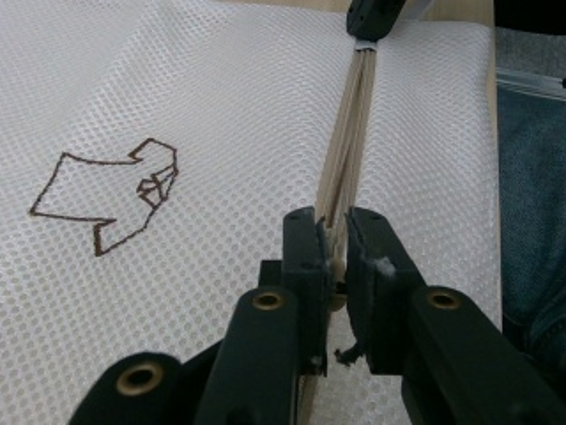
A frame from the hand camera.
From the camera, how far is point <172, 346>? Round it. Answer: 13 cm
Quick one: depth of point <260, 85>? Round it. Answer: 21 cm
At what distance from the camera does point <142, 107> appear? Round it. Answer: 20 cm
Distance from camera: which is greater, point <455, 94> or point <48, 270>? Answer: point <455, 94>
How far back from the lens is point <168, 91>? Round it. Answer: 21 cm
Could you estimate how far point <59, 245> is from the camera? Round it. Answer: 16 cm
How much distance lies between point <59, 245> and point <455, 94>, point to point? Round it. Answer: 20 cm
